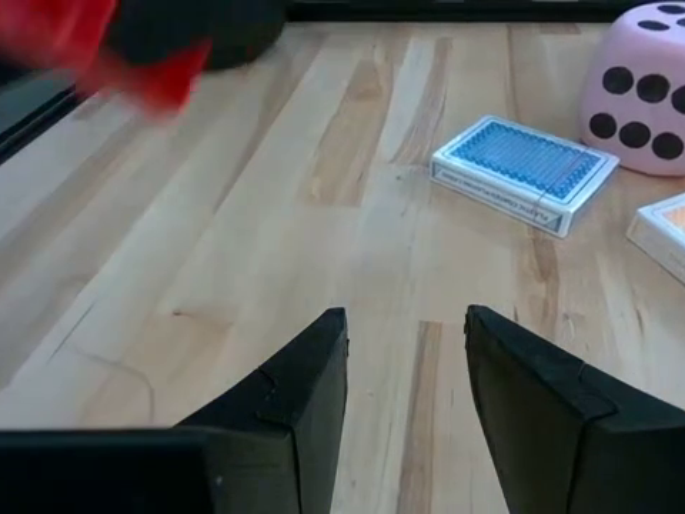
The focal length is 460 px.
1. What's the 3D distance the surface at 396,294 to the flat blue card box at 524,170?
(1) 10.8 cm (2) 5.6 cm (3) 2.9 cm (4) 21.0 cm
(1) 10.8 cm
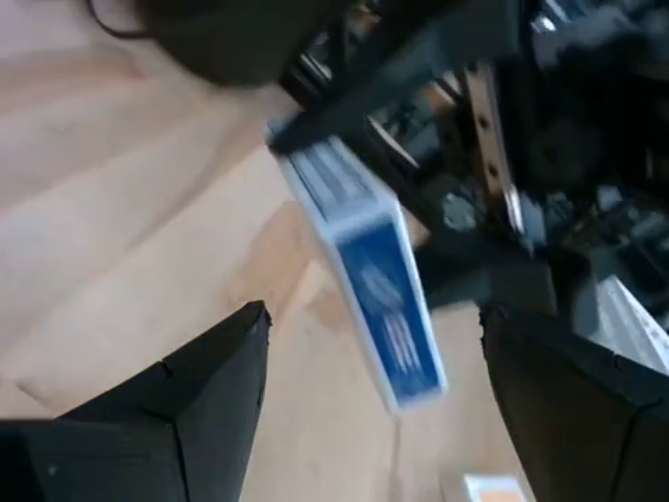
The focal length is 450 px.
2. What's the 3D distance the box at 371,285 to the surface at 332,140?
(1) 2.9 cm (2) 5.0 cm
(2) 5.0 cm
